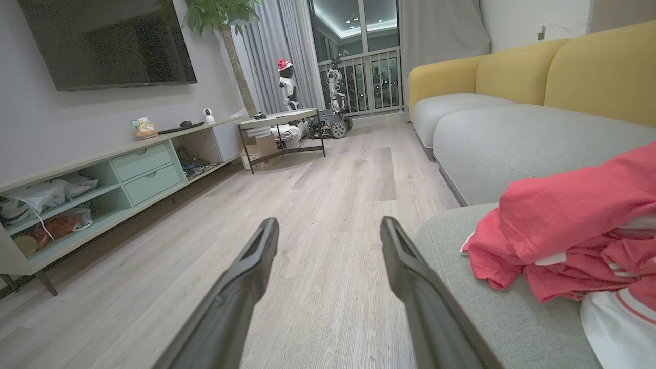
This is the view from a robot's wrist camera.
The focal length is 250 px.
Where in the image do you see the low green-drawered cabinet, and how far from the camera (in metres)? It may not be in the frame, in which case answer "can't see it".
x=127, y=169, 1.5 meters
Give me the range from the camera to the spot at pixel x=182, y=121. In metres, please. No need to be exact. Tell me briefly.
Approximately 2.3 meters.
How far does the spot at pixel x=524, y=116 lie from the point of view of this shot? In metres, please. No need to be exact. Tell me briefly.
Approximately 1.1 meters.
